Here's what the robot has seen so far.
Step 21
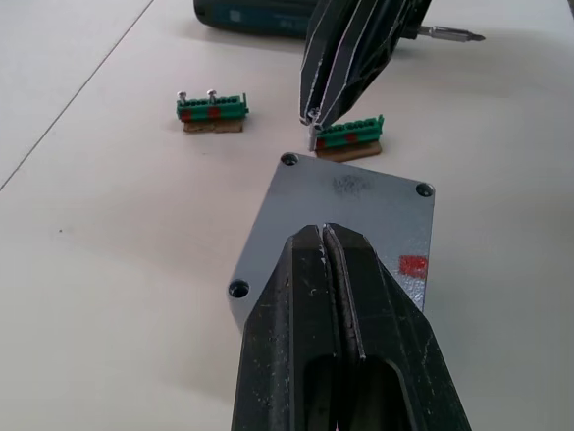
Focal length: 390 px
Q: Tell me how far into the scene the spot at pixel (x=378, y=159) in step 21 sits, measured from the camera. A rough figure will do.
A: 25 centimetres
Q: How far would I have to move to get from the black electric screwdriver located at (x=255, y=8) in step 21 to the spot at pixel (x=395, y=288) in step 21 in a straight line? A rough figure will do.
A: 31 centimetres
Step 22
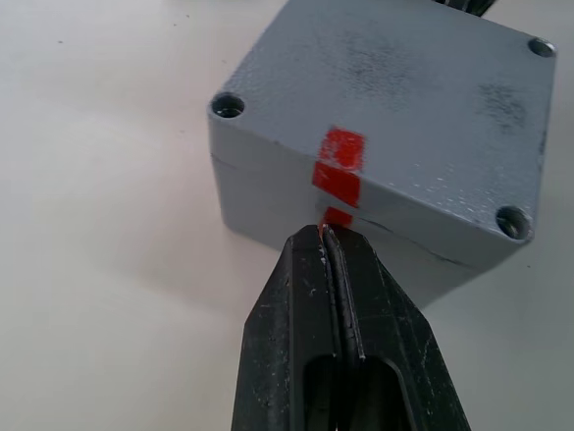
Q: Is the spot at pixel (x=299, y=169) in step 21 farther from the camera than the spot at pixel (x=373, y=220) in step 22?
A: yes
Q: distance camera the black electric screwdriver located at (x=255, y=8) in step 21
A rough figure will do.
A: 31 centimetres
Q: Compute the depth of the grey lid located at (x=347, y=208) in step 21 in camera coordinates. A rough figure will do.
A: 16 centimetres
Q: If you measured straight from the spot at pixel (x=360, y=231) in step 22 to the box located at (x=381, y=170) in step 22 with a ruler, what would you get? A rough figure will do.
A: 2 centimetres
